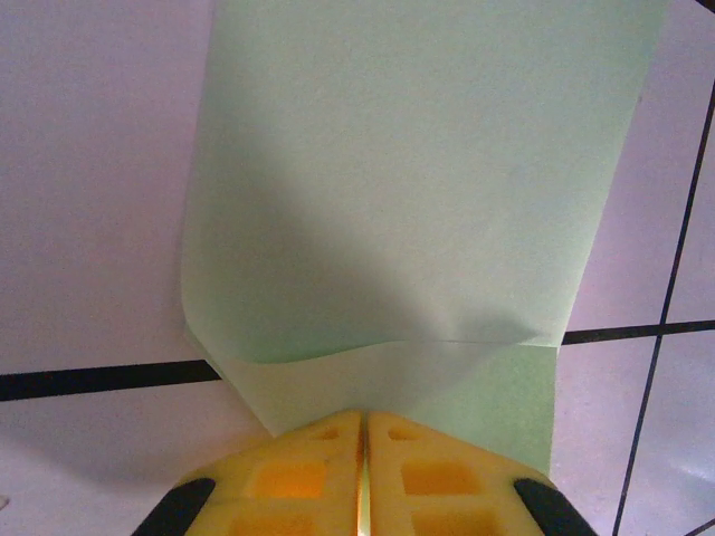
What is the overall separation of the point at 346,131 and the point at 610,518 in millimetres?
168

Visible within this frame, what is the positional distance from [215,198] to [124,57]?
2.3 centimetres

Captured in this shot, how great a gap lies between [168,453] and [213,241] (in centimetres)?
3.7

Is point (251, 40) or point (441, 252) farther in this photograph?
point (441, 252)

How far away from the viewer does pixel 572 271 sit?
0.394 ft

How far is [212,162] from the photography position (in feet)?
0.229

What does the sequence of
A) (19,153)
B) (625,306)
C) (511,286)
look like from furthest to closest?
(625,306), (511,286), (19,153)

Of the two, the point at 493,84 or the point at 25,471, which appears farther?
the point at 493,84

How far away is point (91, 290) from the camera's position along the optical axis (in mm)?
65

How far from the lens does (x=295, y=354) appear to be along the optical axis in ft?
0.274

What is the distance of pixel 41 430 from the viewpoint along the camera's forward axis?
65 mm

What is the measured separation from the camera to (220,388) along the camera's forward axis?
0.255ft

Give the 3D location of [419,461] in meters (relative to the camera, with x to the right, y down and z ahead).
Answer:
(0.010, 0.031, 0.070)

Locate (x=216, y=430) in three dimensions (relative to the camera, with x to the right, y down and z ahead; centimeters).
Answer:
(-2.5, 2.9, 7.9)

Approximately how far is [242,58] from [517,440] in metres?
0.113

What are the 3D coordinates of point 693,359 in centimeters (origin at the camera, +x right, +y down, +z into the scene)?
(12.9, 3.4, 16.7)

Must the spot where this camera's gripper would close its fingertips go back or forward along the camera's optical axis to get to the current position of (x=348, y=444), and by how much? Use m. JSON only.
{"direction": "back", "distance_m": 0.019}

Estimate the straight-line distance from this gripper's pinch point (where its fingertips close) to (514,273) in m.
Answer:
0.053

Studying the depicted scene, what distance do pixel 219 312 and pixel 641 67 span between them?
0.126m

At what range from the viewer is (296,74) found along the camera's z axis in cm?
7.4

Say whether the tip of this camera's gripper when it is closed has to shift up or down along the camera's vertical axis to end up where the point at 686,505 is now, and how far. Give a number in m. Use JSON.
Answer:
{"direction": "down", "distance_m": 0.067}

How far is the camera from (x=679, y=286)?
0.496 ft

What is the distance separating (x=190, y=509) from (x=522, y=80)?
103mm

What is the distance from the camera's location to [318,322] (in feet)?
0.278

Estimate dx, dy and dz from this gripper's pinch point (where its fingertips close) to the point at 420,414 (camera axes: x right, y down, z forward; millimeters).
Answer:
(13, -1, 7)

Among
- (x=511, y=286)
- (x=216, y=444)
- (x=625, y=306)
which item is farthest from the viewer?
(x=625, y=306)

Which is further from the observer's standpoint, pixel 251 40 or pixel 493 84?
pixel 493 84
